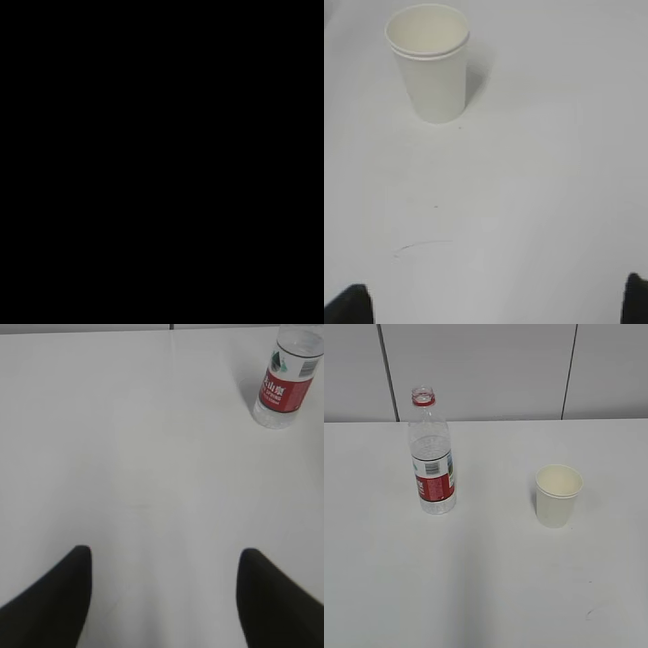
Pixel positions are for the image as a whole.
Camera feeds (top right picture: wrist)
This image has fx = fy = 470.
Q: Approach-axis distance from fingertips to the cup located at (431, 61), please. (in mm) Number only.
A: 315
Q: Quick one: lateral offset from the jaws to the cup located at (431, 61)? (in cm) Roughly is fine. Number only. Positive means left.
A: +5
